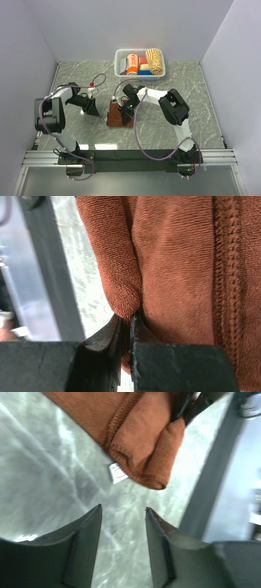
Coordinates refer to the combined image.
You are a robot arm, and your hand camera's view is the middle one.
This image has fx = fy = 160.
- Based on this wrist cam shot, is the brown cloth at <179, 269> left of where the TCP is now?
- no
